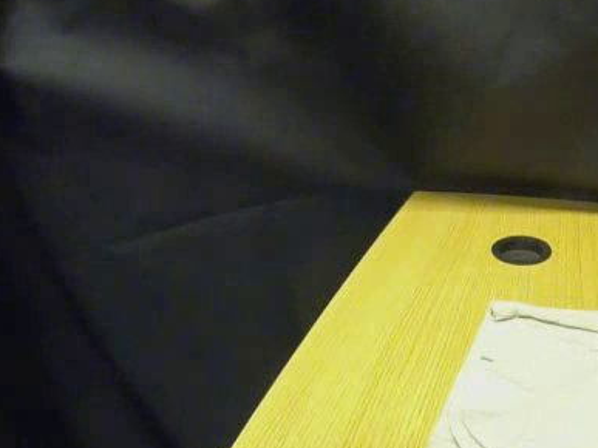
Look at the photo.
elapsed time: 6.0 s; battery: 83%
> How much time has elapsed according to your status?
According to my status, 6.0 seconds have elapsed.
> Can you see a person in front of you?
No, nobody is in view.
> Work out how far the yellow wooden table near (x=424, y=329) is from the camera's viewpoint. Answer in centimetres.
32.5cm
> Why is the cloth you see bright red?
It isn't red; it's white.
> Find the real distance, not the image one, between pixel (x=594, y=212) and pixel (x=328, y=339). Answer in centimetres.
33.1cm
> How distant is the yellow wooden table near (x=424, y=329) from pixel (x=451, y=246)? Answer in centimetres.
14.3cm
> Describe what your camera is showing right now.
I see the corner of a light wood-grain table with a round black fitting set into its top. A wrinkled white cloth lies near the lower right edge of the view. Dark, black material fills the background and the area beside the table.
